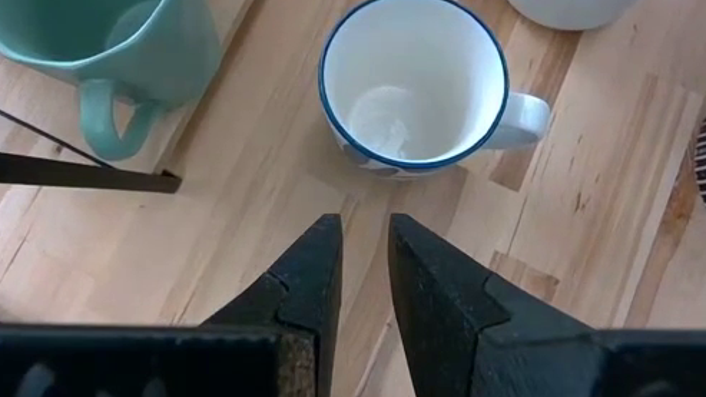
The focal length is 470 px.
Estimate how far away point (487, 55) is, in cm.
21.3
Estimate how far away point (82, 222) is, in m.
0.308
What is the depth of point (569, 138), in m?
0.305
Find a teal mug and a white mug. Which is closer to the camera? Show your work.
Teal mug: at (89, 9), depth: about 24.8 cm
White mug: at (420, 102), depth: about 31.2 cm
Depths: 24.8 < 31.2
Closer to the camera: teal mug
